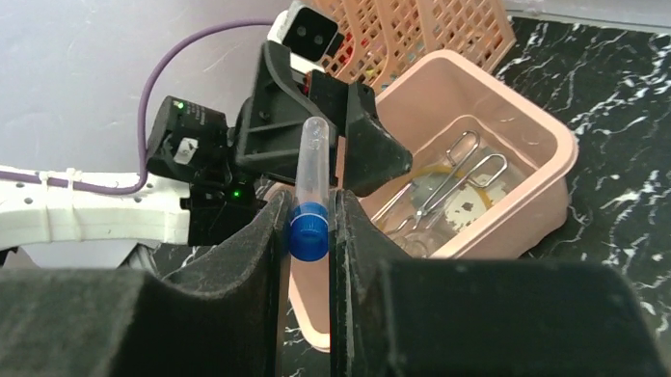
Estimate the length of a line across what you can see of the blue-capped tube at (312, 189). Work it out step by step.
Actual span ≈ 1.2 cm
Edge pixels: (295, 189), (329, 189)
Span in the image = 329 - 295 = 34 px
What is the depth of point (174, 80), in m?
0.798
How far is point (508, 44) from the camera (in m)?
0.604
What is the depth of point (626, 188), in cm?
42.6
